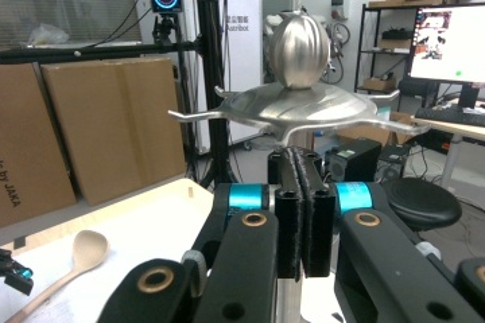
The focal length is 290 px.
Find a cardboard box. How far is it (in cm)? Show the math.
Pixel: (113, 94)
Opposite edges: (64, 137), (176, 103)
Apparent size = sqrt((176 - 64)^2 + (137 - 103)^2) = 117 px
Physical size: about 75.5 cm
Distance from the camera = focal length * physical size / apparent size = 290 * 75.5 / 117 = 187.1 cm
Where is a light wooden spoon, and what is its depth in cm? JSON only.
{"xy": [89, 244], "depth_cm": 58.7}
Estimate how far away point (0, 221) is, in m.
1.717
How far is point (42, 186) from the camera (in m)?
1.814
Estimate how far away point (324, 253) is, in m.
0.086
